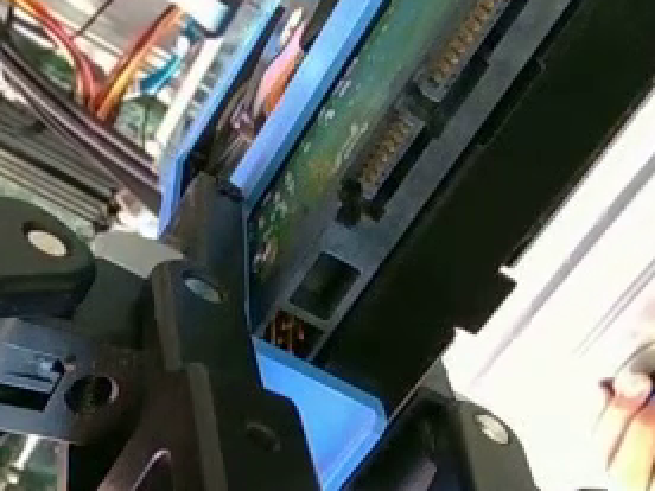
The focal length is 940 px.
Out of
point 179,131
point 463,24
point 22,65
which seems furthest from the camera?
point 22,65

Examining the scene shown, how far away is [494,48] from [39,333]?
6.3 centimetres

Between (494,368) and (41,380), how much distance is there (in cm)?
45.9

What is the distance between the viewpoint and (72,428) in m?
0.110

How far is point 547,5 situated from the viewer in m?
0.114

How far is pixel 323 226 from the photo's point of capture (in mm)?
127

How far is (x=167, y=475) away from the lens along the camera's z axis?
89 millimetres

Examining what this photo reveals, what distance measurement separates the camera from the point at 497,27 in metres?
0.117

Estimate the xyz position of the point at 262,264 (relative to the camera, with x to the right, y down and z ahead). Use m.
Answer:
(-0.010, 0.003, 0.142)

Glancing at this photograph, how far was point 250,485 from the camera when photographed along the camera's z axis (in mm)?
83

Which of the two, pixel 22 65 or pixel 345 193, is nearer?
pixel 345 193

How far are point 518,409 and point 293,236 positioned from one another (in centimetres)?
44.7

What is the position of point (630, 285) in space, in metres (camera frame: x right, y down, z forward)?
(0.162, 0.023, 0.527)

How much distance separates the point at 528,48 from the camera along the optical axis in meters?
0.115

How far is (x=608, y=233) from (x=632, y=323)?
2.29 inches

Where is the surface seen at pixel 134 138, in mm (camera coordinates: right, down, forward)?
(-83, -45, 401)

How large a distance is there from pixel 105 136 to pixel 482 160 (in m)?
0.290

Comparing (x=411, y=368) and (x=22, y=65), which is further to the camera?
(x=22, y=65)

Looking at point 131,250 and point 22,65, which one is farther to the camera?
point 22,65

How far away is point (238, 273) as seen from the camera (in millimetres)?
128

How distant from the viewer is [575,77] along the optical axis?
11.5 centimetres

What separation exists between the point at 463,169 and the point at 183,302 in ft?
0.126

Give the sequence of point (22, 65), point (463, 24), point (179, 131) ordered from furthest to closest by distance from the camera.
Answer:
point (22, 65), point (179, 131), point (463, 24)
